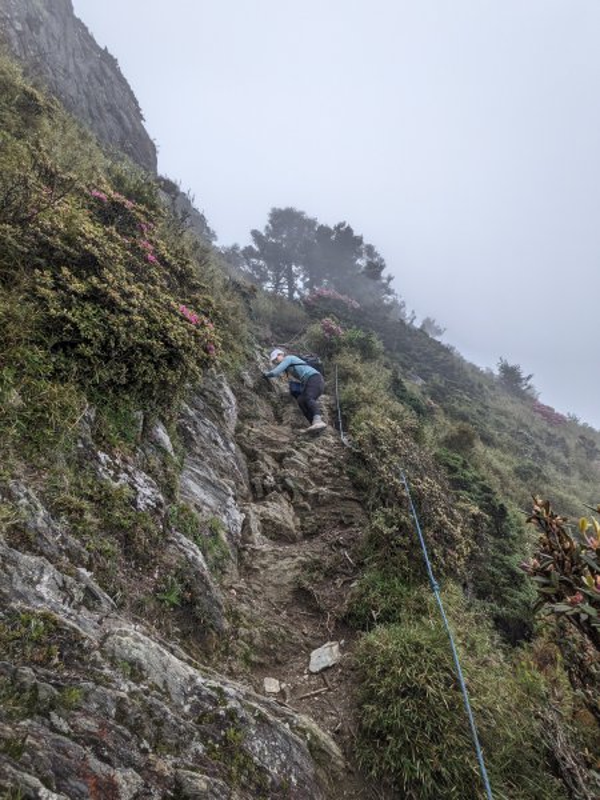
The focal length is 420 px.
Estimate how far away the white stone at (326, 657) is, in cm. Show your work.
Opposite edges: (308, 667), (340, 649)
True span ≈ 34.3 cm
Span in pixels = √((340 − 308)² + (667 − 649)²) = 37 px
Distance = focal length × true span / span in pixels = 420 × 34.3 / 37 = 389.4 cm
